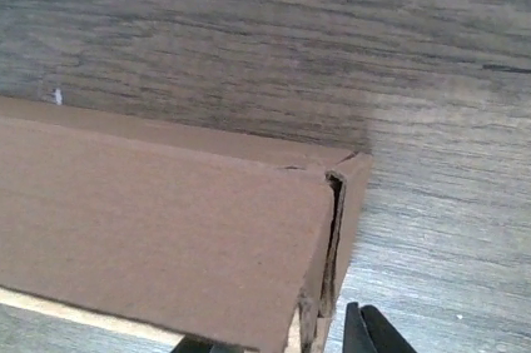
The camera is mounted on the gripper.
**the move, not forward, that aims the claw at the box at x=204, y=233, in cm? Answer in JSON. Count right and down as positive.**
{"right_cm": -1.6, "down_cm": -2.0}

